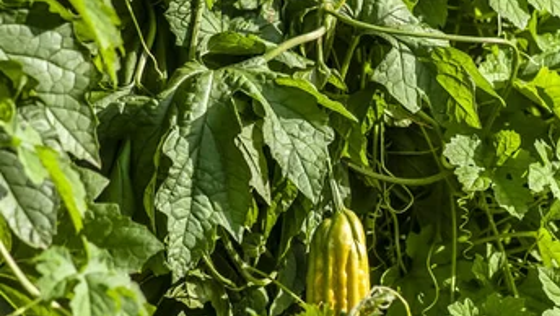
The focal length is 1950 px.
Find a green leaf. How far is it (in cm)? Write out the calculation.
Position in the image: (201, 168)
Opposite edges: (183, 274), (204, 70)
Span in the image = √((204 − 183)² + (274 − 70)²) = 205 px
Actual span ≈ 10.6 cm
Distance from the camera = focal length × actual span / span in the image = 1950 × 10.6 / 205 = 100.8 cm
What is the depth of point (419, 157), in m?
1.201
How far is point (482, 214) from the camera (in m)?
1.233
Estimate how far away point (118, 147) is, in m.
1.028
